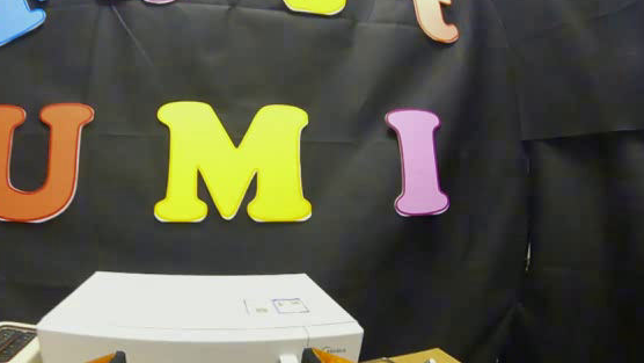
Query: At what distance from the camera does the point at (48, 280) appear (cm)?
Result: 56.8
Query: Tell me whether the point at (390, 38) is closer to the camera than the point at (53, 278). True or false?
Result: false
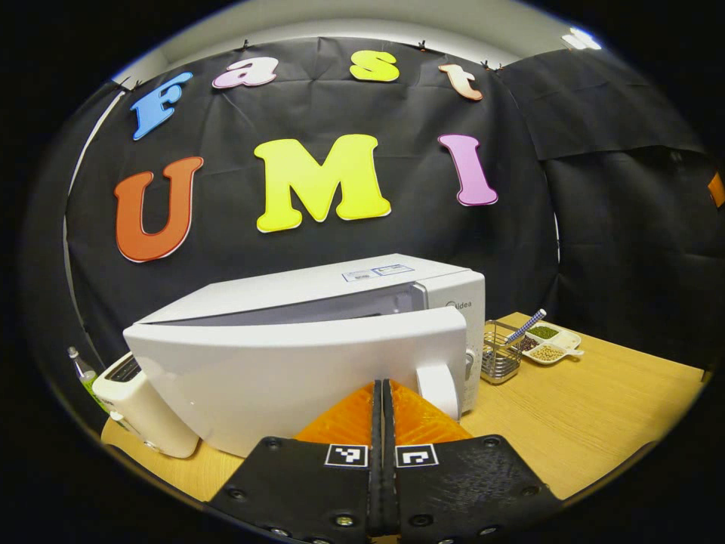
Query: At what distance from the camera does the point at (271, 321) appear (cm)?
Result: 19.5
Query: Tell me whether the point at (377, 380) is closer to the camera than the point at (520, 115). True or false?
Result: true
